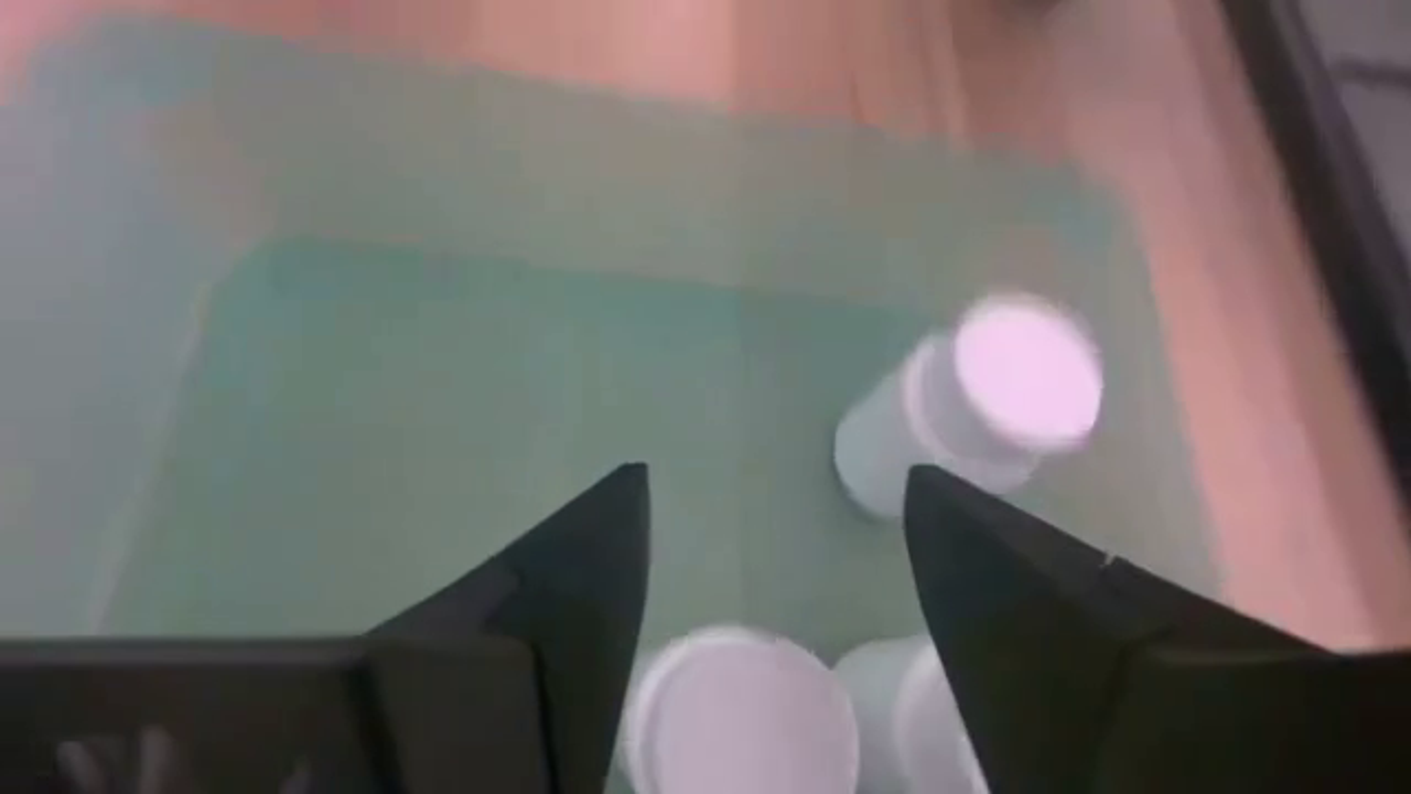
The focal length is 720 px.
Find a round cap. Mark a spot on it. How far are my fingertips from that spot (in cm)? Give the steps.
Where the fingertips would meet: at (774, 521), depth ≈ 10.9 cm
Round cap: at (1026, 351), depth ≈ 15.4 cm
Forward = object depth - fingertip depth = 15.4 - 10.9 = 4.5 cm
Right of the fingertips ≈ 5.8 cm
Down from the fingertips ≈ -2.9 cm
Distance = √(forward² + right² + down²) = √(4.5² + 5.8² + (-2.9)²) = 7.9 cm
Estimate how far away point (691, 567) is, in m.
0.193
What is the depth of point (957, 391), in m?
0.157
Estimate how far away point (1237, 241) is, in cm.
28.2
